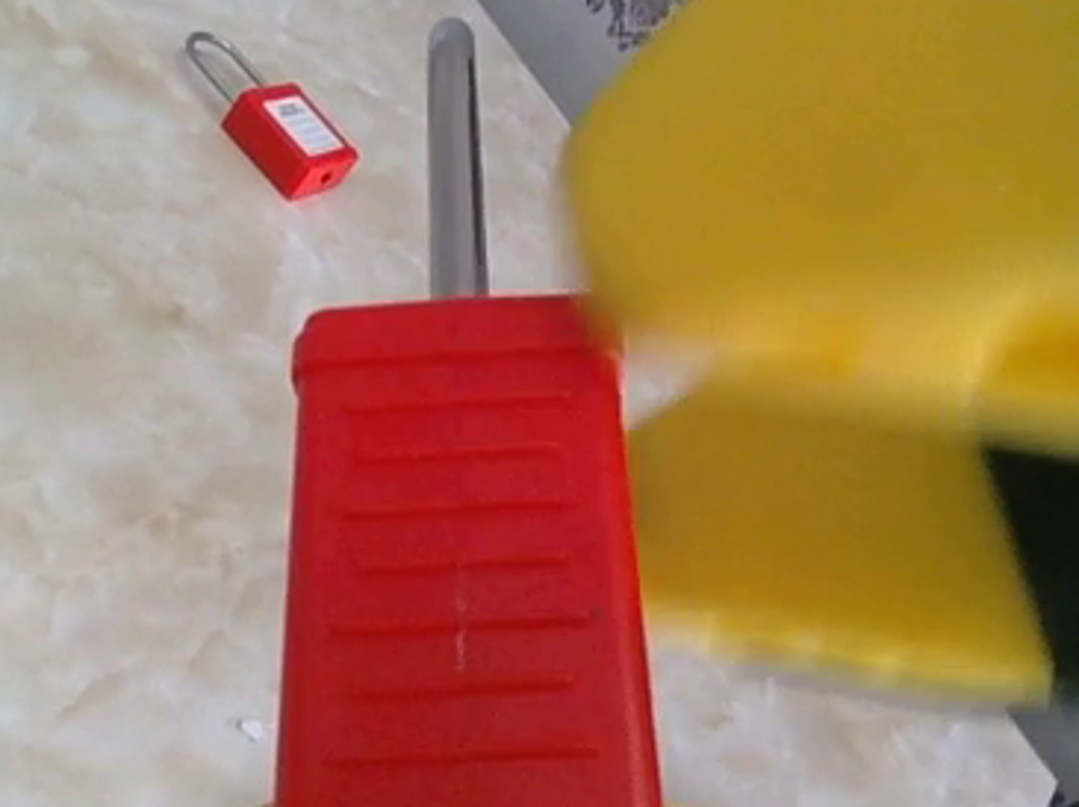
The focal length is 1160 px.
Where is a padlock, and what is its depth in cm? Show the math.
Location: (293, 142)
Edge pixels: (233, 137), (290, 85)
Size in the image = √((290 - 233)² + (137 - 85)²) = 77 px
Physical size ≈ 3.4 cm
Distance = focal length · physical size / size in the image = 1160 · 3.4 / 77 = 51.2 cm
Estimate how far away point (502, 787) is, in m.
0.058
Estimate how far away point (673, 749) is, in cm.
43.6
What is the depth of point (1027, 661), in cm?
13.6
